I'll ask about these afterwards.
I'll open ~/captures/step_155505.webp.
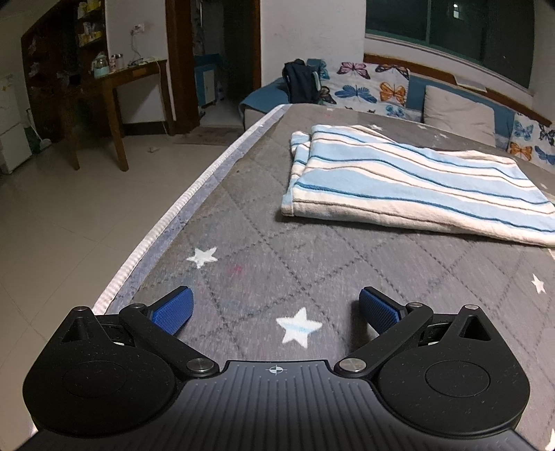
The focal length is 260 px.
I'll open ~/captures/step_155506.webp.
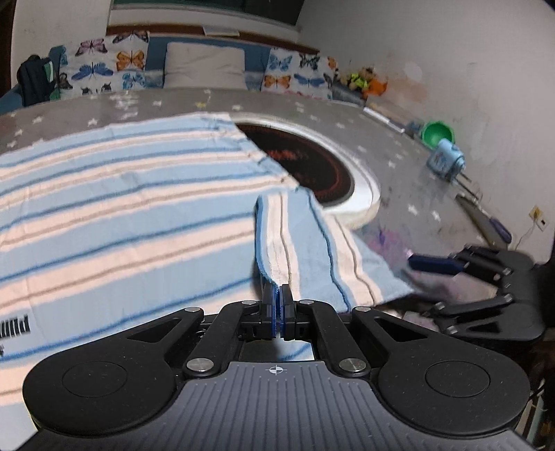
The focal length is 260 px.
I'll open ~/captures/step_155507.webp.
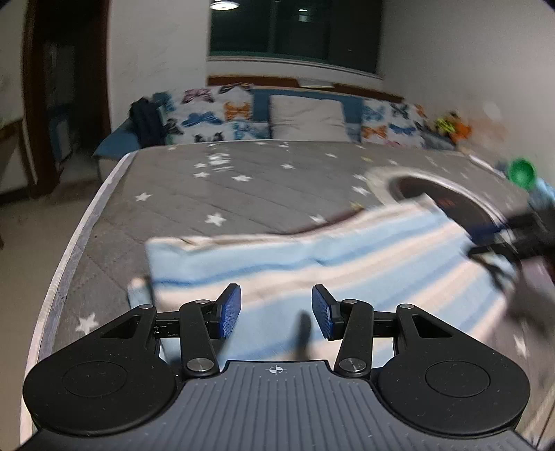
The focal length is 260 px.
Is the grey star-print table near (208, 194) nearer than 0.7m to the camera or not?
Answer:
Yes.
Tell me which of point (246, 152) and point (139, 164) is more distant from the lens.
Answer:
Point (246, 152).
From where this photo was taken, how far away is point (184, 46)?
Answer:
Approx. 1.487m.
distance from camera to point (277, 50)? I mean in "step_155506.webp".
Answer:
Approx. 1.764m.
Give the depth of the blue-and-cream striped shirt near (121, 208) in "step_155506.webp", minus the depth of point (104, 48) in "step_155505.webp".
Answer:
-1.604m.
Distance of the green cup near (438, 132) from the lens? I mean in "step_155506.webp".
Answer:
Approx. 1.516m.
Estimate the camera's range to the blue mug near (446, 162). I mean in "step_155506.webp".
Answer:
Approx. 0.525m.
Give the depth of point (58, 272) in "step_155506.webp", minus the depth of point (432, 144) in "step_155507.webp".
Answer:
-1.783m.
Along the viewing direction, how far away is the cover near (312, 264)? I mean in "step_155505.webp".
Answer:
Approx. 0.182m.
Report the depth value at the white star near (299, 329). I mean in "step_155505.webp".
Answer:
Approx. 0.143m.
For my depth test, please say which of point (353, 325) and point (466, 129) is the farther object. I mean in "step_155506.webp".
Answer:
Point (466, 129).
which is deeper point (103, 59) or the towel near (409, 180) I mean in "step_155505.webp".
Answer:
Point (103, 59).
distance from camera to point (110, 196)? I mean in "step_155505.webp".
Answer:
Approx. 1.499m.
